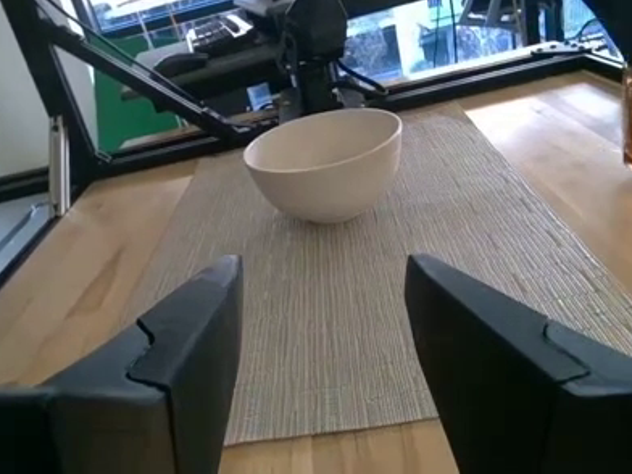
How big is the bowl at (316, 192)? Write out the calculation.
True span ~ 12.7 cm
Edges: (257, 186), (398, 150)
Span in pixels = sqrt((398 - 257)**2 + (186 - 150)**2) = 146 px
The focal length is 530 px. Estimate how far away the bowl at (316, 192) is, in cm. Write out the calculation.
Depth = focal length * true span / span in pixels = 530 * 12.7 / 146 = 46.1 cm
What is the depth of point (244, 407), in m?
0.310
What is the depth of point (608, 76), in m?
0.668
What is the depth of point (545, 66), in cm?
72.5
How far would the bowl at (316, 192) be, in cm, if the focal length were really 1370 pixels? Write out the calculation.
Depth = focal length * true span / span in pixels = 1370 * 12.7 / 146 = 119.2 cm
